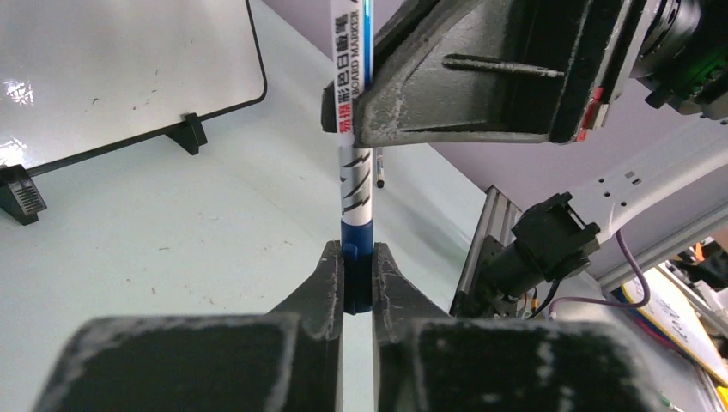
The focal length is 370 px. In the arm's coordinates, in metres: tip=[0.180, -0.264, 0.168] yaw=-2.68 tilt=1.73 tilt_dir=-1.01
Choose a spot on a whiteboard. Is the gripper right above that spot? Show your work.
Whiteboard: pixel (114, 66)
Spot straight below the gripper: (230, 404)
Error right in the picture ≈ -0.174 m
Error up in the picture ≈ 0.189 m
Picture right, in the arm's axes = (cos(yaw), sin(yaw)) = (cos(-2.68), sin(-2.68)) = (-0.895, -0.445)
Picture up, in the arm's axes = (-sin(yaw), cos(yaw)) = (0.445, -0.895)
Move = error right * picture right + error up * picture up = -0.174 * (-0.895, -0.445) + 0.189 * (0.445, -0.895) = (0.240, -0.092) m
New position = tip + move = (0.180, -0.264) + (0.240, -0.092) = (0.420, -0.356) m
Length of the move = sqrt(0.240^2 + (-0.092)^2) = 0.257 m
Lined up (within 0.02 m)? 0.257 >= 0.02, so no
